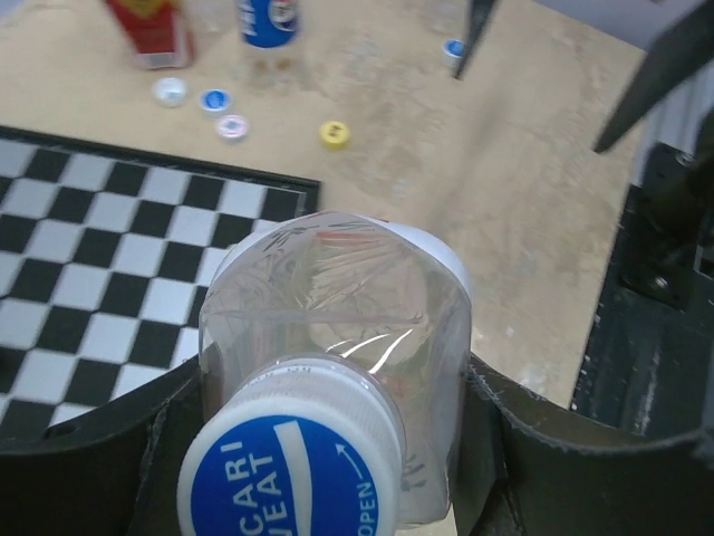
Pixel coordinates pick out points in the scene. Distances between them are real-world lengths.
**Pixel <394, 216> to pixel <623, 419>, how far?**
That's roughly 277 mm.

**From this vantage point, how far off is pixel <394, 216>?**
Maybe 435 mm.

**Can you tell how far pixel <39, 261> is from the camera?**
I'd say 355 mm.

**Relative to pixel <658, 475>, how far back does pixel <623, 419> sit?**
Pixel <623, 419> is farther by 338 mm.

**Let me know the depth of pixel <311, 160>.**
Maybe 448 mm.

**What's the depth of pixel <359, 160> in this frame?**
That's 456 mm.

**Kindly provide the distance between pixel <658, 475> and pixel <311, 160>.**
They're about 436 mm apart.

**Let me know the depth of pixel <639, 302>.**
The depth is 427 mm.

